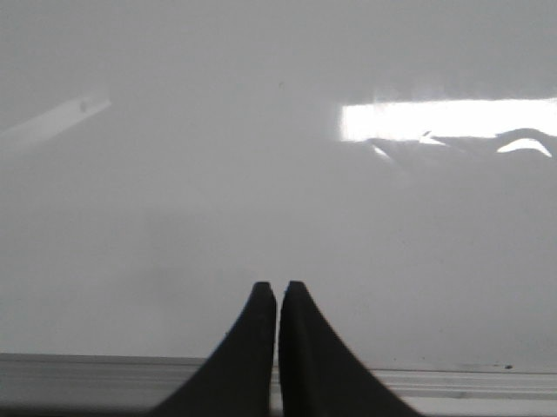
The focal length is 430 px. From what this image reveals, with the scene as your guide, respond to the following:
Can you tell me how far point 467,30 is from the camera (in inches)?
8.14

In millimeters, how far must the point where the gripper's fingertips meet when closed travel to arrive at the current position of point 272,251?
74

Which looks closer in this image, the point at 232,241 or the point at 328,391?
the point at 328,391

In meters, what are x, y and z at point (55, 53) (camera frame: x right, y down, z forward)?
(-0.112, -0.069, 0.216)

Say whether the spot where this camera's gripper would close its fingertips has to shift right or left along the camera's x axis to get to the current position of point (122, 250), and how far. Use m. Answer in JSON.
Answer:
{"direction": "left", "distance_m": 0.071}

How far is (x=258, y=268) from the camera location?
19.0cm

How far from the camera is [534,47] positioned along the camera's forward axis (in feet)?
0.664

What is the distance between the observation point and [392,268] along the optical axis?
185 mm

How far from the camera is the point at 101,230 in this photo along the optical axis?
0.197m

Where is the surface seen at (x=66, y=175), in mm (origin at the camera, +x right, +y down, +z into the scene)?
(-99, -8, 202)

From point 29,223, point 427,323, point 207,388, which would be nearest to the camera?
point 207,388

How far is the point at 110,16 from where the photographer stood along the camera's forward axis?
0.716ft

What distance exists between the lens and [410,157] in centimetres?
19.4

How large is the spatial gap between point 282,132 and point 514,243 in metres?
0.112

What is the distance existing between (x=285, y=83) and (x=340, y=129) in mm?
34

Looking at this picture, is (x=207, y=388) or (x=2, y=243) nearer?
(x=207, y=388)

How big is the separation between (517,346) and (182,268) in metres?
0.145

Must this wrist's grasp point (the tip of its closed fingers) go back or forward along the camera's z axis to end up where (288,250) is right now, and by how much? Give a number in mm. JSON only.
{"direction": "forward", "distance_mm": 74}

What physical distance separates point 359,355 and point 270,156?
0.313 feet

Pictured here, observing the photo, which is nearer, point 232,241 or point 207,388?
point 207,388

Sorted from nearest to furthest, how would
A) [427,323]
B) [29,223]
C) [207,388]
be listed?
[207,388] → [427,323] → [29,223]

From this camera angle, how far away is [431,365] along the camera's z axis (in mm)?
179

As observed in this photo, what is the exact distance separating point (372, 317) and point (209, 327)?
0.070 metres

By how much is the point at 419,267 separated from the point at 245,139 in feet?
0.315

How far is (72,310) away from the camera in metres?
0.194

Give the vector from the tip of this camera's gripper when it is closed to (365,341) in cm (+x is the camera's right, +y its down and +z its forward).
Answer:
(3.6, 3.0, 6.3)

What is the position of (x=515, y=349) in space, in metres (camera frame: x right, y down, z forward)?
(0.097, 0.065, 0.178)
